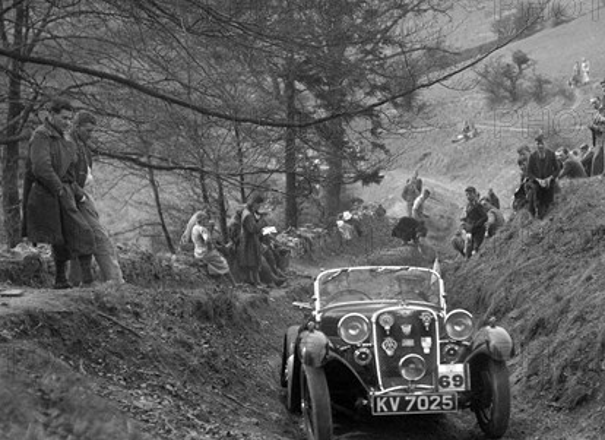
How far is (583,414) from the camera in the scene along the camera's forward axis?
430 inches

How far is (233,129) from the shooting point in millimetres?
15059

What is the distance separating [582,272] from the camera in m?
15.8

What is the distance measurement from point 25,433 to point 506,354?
503 centimetres

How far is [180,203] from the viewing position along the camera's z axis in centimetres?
3983

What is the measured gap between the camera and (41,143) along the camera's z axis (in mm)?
12001

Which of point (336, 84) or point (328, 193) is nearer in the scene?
point (336, 84)

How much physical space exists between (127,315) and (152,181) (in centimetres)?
1840

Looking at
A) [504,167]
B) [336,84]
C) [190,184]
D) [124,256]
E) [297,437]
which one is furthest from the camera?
[504,167]

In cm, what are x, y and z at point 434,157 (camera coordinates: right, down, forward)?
(648, -308, 5294)

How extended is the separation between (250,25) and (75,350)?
4092 millimetres

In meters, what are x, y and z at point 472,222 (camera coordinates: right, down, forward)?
(3.96, 0.07, 25.16)

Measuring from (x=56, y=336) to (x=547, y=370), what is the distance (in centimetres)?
566

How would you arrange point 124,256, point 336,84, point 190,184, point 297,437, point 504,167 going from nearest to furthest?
point 297,437
point 336,84
point 124,256
point 190,184
point 504,167

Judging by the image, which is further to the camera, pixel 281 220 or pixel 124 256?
pixel 281 220

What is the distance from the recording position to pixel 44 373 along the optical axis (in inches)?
340

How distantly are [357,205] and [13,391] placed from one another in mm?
30377

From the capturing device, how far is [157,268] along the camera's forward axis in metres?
18.6

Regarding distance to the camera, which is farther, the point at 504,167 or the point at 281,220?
the point at 504,167

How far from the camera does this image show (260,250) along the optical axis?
76.2ft

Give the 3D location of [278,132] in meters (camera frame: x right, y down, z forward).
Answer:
(-0.34, -1.23, 15.22)

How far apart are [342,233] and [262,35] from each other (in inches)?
824

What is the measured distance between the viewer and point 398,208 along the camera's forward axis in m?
41.3
